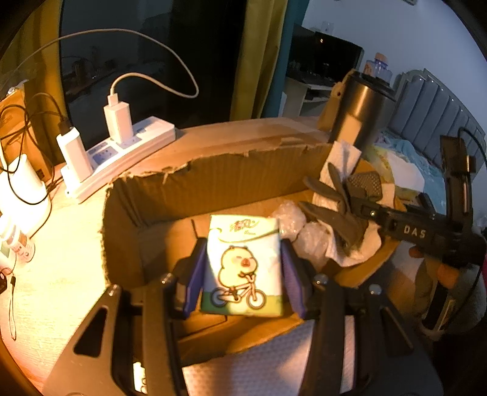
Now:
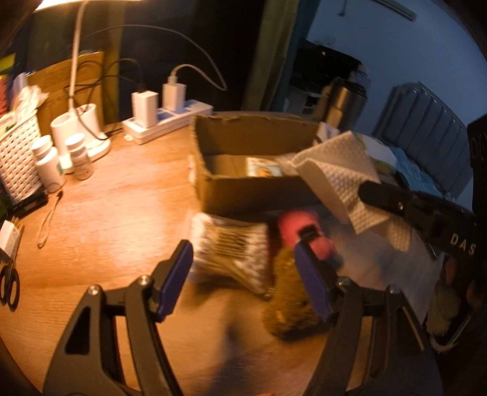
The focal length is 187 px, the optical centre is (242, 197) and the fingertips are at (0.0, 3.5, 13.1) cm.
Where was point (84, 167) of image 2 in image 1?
[22, 252]
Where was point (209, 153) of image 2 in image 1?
[157, 221]
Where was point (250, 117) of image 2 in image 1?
[213, 159]
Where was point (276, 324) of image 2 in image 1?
out of view
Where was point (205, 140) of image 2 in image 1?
[144, 206]
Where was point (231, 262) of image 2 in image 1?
out of view
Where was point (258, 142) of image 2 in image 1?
[234, 189]
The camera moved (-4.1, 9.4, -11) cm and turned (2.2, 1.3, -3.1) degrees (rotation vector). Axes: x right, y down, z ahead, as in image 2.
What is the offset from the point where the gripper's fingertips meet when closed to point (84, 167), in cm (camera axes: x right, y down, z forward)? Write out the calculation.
Match in image 1: (22, 252)
Lens distortion: too large to triangulate
Depth ≈ 19.0 cm
Right of the camera ≈ -22.0 cm
Down from the camera ≈ -4.1 cm
From the fingertips = (right, down, depth) − fingertips = (-22.0, -4.1, 19.0) − (0.0, 3.5, 13.1) = (-22.0, -7.6, 5.9) cm
Between the fingers? no
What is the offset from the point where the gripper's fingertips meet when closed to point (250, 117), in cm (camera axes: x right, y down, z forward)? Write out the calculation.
Match in image 1: (213, 159)
Lens distortion: too large to triangulate
Depth ≈ 25.3 cm
Right of the camera ≈ 1.2 cm
Down from the camera ≈ -11.5 cm
From the fingertips = (right, down, depth) − fingertips = (1.2, -11.5, 25.3) − (0.0, 3.5, 13.1) = (1.2, -15.0, 12.2) cm
Between the fingers? no
